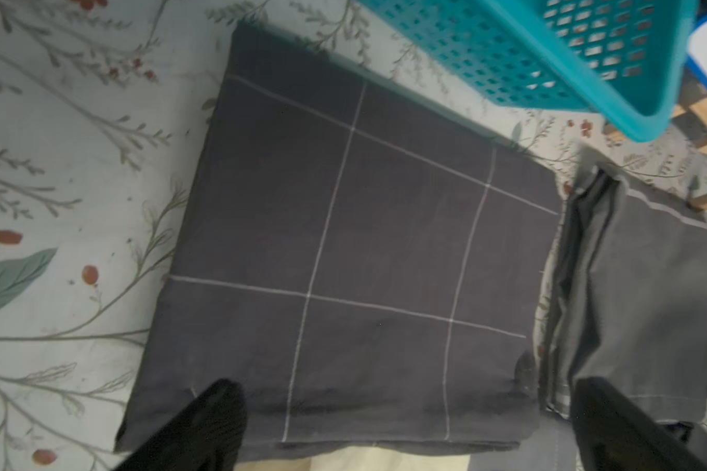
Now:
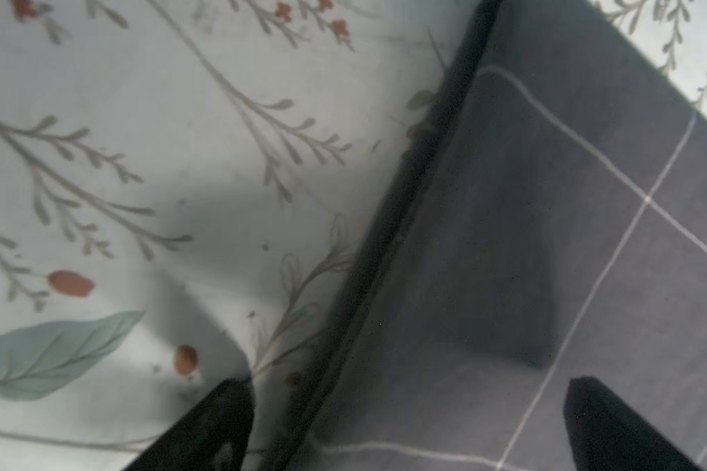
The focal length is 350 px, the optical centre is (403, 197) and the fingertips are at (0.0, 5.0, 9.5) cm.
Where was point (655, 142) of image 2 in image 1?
[347, 99]
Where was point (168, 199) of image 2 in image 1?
[62, 180]
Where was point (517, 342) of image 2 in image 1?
[294, 218]
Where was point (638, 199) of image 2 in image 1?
[346, 130]
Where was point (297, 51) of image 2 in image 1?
[126, 90]
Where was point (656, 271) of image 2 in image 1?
[376, 167]
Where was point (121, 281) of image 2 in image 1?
[39, 231]
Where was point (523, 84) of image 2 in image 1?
[251, 81]
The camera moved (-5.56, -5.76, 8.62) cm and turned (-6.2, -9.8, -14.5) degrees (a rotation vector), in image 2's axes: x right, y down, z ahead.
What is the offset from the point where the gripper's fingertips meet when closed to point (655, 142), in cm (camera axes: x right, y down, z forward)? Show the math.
In image 1: (347, 99)
Lens distortion: small
With the camera's turn undone = (347, 99) rotated by (6.2, 9.8, 14.5) degrees = (438, 54)
Disparity in x = 438 - 655 = -217 px
Pixels from centre = 438 - 403 = 35 px
Depth = (focal length * move right - pixels from centre * move ahead) / disparity = (350 * (-5.56) - 35 * 8.62) / (-217) = (-1946 - 301.7) / (-217) = -2247.7 / (-217) = 10.4 cm
Right of the camera = (x - centre x) * depth / focal length = (655 - 403) * 10.4 / 350 = 7.5 cm
Down from the camera = (y - centre y) * depth / focal length = (142 - 197) * 10.4 / 350 = -1.6 cm
From the fingertips = (right, down, depth) - fingertips = (7.5, -1.6, 10.4) - (0.0, 5.0, 9.5) = (7.5, -6.6, 0.9) cm
Between the fingers? no
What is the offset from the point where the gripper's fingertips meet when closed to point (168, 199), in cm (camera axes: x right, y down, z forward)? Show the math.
In image 1: (62, 180)
Lens distortion: small
With the camera's turn undone = (62, 180) rotated by (6.2, 9.8, 14.5) degrees = (174, 78)
Disparity in y = 78 - 199 = -121 px
Pixels from centre = 78 - 197 = -119 px
Depth = (focal length * move down - pixels from centre * move ahead) / disparity = (350 * (-5.76) - (-119) * 8.62) / (-121) = (-2016 - (-1025.78)) / (-121) = -990.22 / (-121) = 8.2 cm
Right of the camera = (x - centre x) * depth / focal length = (168 - 403) * 8.2 / 350 = -5.5 cm
Down from the camera = (y - centre y) * depth / focal length = (199 - 197) * 8.2 / 350 = 0.0 cm
From the fingertips = (right, down, depth) - fingertips = (-5.5, 0.0, 8.2) - (0.0, 5.0, 9.5) = (-5.5, -5.0, -1.3) cm
Between the fingers? no
